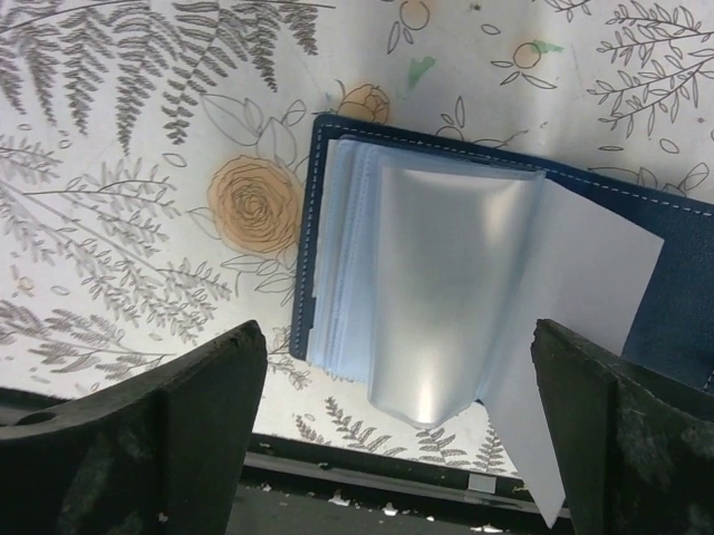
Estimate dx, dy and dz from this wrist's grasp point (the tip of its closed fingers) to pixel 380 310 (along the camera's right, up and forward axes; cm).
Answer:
(-0.4, 0.4, 2.9)

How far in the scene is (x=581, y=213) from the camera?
138mm

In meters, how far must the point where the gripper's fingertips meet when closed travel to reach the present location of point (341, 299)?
0.04

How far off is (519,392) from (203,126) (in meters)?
0.15

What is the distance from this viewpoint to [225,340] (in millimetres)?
127

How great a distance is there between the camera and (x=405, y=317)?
0.562 ft

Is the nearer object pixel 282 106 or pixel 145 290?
pixel 282 106

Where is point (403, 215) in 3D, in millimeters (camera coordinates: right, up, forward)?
(16, 17, 158)

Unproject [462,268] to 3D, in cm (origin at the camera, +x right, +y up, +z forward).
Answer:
(3.6, 0.0, 16.0)

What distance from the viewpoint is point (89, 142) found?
19.9cm

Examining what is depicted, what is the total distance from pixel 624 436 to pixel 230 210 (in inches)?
6.29

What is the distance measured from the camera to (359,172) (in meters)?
0.17

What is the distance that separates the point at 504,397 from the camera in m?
0.17

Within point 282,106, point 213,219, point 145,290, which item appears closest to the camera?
point 282,106

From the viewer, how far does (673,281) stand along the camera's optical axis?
0.14 metres

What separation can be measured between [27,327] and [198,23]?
0.17 metres

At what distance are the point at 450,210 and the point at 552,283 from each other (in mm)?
41

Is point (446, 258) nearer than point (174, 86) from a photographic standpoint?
Yes

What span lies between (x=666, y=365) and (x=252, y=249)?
0.16 m

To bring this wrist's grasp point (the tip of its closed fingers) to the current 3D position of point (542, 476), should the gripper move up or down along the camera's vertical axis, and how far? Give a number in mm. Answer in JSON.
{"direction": "down", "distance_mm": 48}

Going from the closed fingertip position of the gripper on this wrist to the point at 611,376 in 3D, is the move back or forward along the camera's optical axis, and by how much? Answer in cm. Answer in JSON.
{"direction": "back", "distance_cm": 5.8}

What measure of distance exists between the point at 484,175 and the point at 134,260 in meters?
0.15

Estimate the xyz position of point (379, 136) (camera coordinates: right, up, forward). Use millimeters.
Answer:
(8, 46, 168)

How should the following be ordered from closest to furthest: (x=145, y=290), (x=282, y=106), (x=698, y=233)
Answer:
(x=698, y=233)
(x=282, y=106)
(x=145, y=290)

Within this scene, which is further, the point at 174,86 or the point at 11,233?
the point at 11,233

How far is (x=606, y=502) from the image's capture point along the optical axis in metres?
0.09

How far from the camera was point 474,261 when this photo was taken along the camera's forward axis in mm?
159
